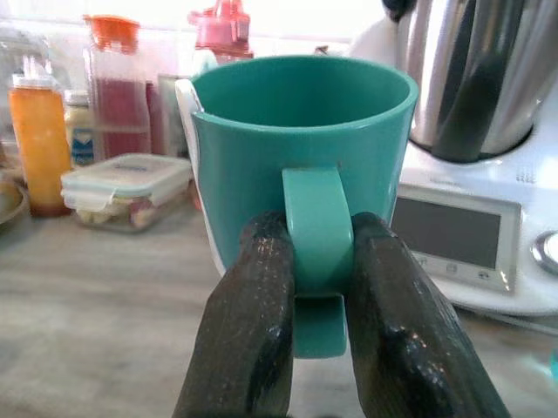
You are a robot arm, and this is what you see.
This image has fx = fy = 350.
Query: Is the distance from the camera to point (325, 242) smaller than the distance from the camera to point (365, 25)?
Result: yes
Query: Find the distance between point (336, 282) and point (325, 242). In cm, please. Digits only.
Result: 1
Query: i need the depth for the handle at pixel (317, 213)
In cm, please. Digits only.
Result: 8
Query: What's the camera's distance to point (71, 246) (cm)? Digits only.
Result: 37
Query: For point (336, 282) and point (239, 165), whose distance to the camera is larger?
Result: point (239, 165)
Query: Which of point (289, 47) and point (284, 141) is at the front, depth-wise?
Result: point (284, 141)
Query: Give me the direct distance from the handle at pixel (317, 213) to point (71, 246). In cm, please. Digits only.
Result: 37
Query: So how far is point (289, 47) from point (239, 165) (cm)? Digits only.
Result: 55
